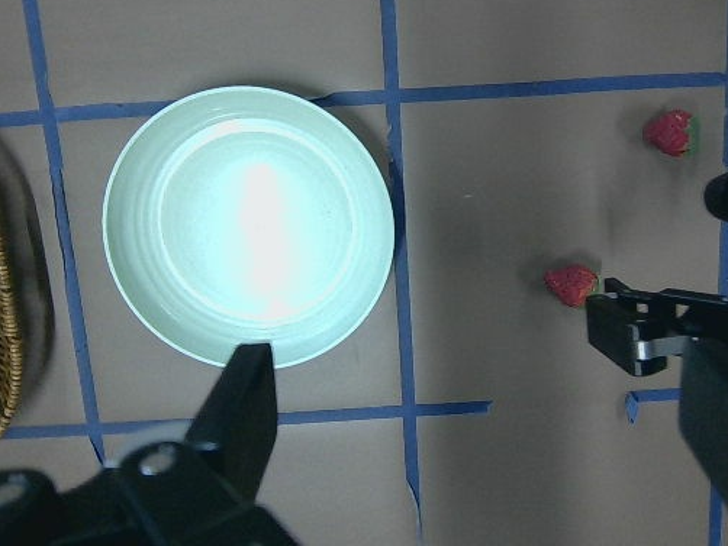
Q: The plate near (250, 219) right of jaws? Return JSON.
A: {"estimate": false}
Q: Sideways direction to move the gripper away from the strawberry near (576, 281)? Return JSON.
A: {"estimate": "left"}
